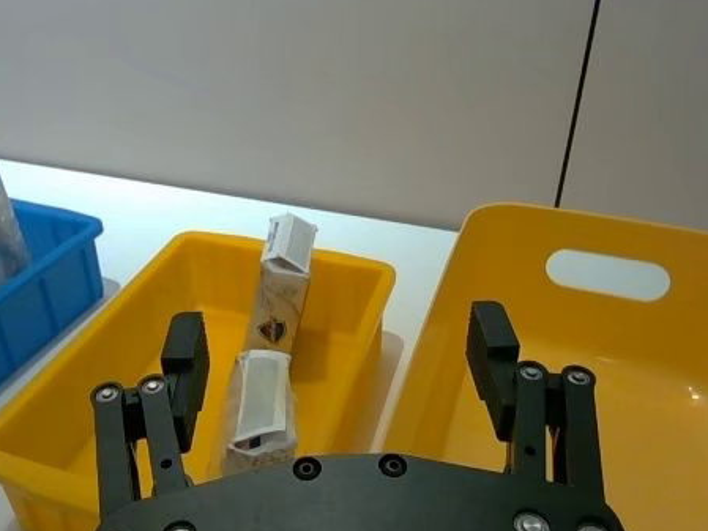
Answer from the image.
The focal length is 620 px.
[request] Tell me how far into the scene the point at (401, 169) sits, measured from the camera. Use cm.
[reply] The depth of the point at (401, 169) is 63.5 centimetres.
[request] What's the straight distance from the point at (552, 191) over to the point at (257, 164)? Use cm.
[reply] The point at (552, 191) and the point at (257, 164) sit about 30.9 centimetres from each other.
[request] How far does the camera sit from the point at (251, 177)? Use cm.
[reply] The range from the camera to the point at (251, 177) is 69.1 centimetres.
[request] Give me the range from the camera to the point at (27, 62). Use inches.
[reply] From the viewpoint of this photo, the point at (27, 62) is 26.8 inches away.
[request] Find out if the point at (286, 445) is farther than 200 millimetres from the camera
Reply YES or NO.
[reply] YES
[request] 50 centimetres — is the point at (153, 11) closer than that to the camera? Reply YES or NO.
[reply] NO
